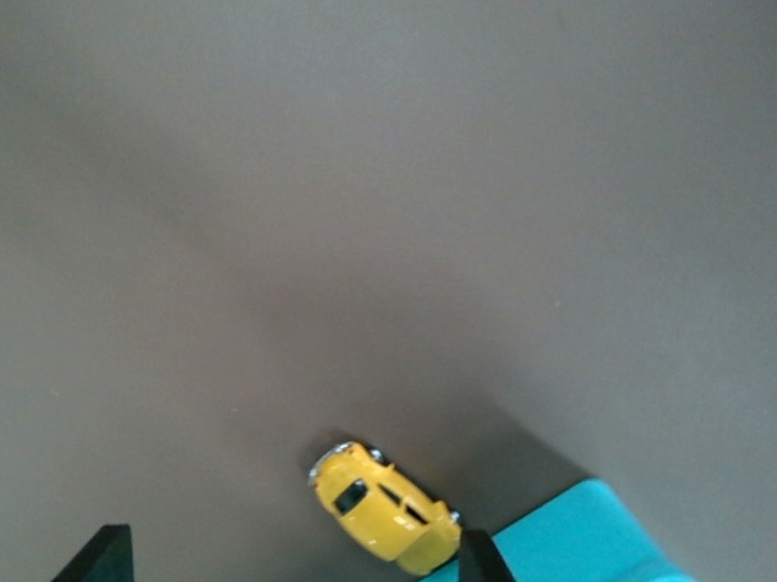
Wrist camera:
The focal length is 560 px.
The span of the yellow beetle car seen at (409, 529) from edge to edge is 48 mm.
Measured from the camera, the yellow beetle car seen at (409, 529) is 328 mm away.
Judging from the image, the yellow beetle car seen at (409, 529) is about 106 mm long.
